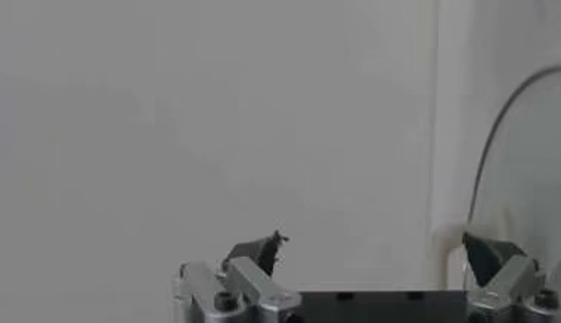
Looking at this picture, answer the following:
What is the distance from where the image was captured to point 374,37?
62.3cm

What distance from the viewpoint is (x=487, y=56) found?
408 millimetres

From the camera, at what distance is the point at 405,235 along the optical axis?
2.045 ft

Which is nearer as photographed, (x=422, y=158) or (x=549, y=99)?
(x=549, y=99)

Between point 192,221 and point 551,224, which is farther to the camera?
point 192,221

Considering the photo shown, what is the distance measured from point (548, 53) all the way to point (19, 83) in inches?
24.02

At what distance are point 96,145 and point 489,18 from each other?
48.7cm

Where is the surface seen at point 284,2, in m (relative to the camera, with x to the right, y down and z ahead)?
(0.006, -0.209, 0.630)

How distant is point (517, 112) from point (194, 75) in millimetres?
419

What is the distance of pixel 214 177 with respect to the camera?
2.082 ft

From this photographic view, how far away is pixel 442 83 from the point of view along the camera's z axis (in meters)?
0.572

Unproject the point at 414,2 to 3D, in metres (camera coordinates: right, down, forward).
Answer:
(0.178, -0.212, 0.618)

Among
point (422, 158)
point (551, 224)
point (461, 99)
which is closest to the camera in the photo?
point (551, 224)

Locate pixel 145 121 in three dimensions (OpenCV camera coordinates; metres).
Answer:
(-0.168, -0.051, 0.639)

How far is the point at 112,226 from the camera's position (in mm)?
641

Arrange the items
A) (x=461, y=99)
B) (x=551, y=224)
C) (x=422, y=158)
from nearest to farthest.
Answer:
(x=551, y=224), (x=461, y=99), (x=422, y=158)

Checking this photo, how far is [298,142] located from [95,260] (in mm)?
291

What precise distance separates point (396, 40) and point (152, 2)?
31.9 cm

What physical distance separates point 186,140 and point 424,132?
1.003 feet

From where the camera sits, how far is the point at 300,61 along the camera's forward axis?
24.76 inches

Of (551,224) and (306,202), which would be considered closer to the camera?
(551,224)

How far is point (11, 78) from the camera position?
646 mm

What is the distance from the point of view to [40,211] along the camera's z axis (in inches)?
25.42
